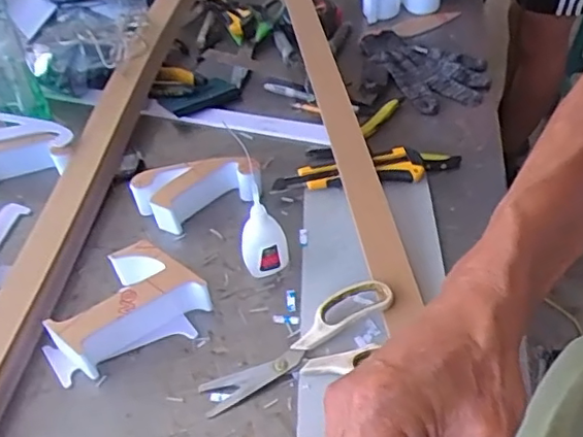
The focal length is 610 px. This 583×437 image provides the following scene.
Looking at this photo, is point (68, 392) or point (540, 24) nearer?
point (68, 392)

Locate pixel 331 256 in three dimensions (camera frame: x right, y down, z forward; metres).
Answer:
(0.041, 0.039, 0.625)

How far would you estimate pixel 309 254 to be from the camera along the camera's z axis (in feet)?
2.041

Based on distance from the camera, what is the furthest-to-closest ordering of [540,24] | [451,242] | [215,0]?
[540,24], [215,0], [451,242]

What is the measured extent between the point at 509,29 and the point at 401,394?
1.174 meters

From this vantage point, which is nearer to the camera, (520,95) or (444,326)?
(444,326)

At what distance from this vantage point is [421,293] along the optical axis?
563mm

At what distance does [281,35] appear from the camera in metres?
0.895

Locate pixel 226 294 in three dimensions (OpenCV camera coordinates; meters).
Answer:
(-0.063, 0.074, 0.594)

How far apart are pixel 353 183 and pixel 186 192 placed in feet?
0.590

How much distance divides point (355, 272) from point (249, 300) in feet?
0.365

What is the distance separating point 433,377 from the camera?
0.243m

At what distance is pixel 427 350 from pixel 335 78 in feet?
2.040

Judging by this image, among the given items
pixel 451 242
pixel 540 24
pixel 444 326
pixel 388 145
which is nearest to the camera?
pixel 444 326

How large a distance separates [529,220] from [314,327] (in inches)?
10.82

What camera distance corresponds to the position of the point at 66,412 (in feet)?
1.709

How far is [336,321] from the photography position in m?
0.561

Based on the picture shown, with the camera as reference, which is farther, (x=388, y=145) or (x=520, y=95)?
(x=520, y=95)

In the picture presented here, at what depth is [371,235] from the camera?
61.8 centimetres

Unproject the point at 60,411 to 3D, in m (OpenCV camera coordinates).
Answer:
(-0.198, 0.166, 0.522)

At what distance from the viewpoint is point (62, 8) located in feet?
3.359

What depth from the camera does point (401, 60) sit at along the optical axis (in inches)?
33.19

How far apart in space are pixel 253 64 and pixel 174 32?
0.454 feet
